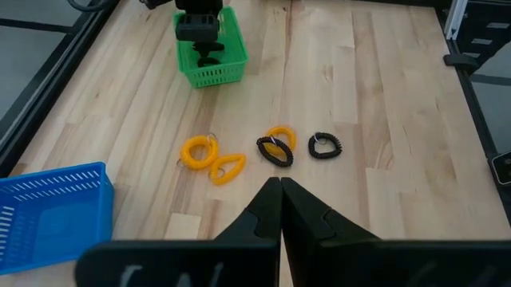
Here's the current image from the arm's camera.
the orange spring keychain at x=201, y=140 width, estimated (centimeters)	5.5
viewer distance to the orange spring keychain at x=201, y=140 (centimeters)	39.7
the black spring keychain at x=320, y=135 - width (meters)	0.052
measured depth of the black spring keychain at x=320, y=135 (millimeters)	415
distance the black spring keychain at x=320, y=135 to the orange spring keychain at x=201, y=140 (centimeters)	18.8
